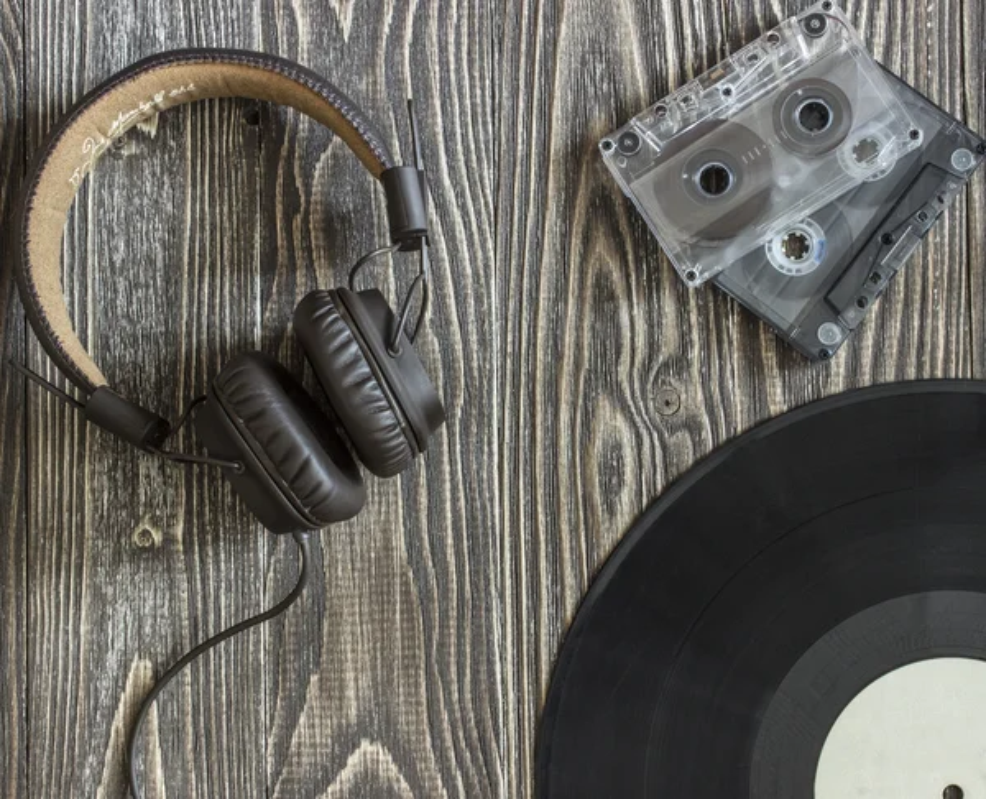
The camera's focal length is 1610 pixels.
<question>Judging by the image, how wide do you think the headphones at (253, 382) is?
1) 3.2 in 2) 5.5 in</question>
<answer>2</answer>
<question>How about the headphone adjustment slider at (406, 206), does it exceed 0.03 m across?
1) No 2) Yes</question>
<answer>1</answer>
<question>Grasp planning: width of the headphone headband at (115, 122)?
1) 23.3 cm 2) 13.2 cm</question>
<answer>2</answer>
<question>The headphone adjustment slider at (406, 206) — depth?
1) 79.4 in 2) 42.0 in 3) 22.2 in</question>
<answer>3</answer>
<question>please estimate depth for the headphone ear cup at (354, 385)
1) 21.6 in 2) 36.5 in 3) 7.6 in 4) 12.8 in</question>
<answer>1</answer>
